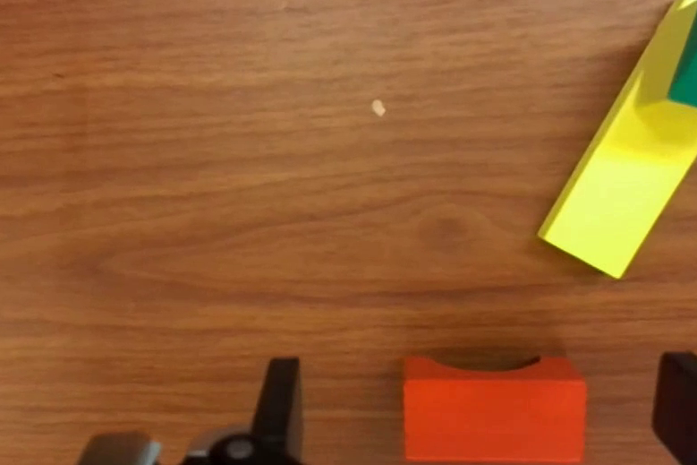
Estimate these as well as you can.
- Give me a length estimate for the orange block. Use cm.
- roughly 6 cm
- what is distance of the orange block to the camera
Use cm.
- roughly 22 cm
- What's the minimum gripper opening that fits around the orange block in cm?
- roughly 3 cm
